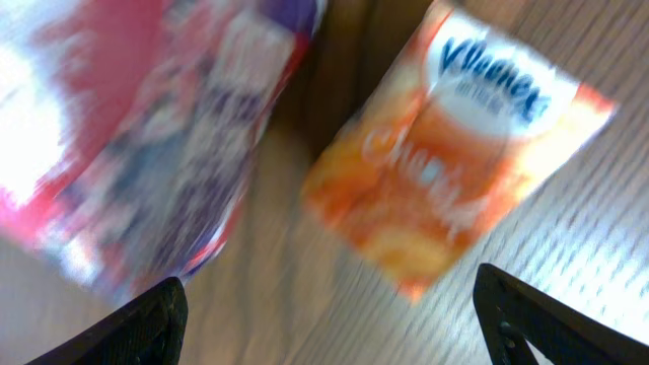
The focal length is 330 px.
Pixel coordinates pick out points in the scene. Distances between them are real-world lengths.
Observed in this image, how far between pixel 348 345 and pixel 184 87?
4.93 inches

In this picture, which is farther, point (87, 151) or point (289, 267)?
point (289, 267)

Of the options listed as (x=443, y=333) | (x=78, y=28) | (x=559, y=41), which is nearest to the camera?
(x=78, y=28)

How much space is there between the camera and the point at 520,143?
84 mm

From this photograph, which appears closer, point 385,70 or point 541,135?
point 541,135

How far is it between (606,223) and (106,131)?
0.150 m

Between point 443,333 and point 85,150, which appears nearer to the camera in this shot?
point 85,150

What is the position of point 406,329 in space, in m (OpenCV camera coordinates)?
(0.035, 0.061, 0.136)

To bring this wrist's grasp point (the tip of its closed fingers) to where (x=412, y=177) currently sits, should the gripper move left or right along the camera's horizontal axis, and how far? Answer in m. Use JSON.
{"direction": "right", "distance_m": 0.026}

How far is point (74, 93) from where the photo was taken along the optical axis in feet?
0.254

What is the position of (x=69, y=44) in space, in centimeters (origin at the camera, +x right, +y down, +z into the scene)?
(-5.7, -3.1, 7.4)

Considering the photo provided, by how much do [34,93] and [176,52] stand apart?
0.038 meters

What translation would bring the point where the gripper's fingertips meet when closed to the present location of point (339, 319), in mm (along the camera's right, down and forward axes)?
(8, 26, 49)

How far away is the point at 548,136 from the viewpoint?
0.083 m

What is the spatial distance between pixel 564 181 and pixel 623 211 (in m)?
0.020

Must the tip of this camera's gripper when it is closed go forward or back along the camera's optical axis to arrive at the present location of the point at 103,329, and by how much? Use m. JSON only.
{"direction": "back", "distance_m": 0.027}

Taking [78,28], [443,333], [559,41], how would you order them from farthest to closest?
1. [443,333]
2. [559,41]
3. [78,28]

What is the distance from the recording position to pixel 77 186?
87mm

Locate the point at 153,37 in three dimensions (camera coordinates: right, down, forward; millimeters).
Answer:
(-37, -32, 73)

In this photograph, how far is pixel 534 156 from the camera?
0.084m

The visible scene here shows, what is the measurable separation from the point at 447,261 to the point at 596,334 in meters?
0.040

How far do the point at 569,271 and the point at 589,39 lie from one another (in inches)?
2.95

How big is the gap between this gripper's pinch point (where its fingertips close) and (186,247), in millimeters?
45

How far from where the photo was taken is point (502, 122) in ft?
0.276

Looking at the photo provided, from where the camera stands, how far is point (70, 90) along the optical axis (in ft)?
0.254

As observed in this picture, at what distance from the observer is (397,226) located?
0.328 ft

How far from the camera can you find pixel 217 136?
0.090 m
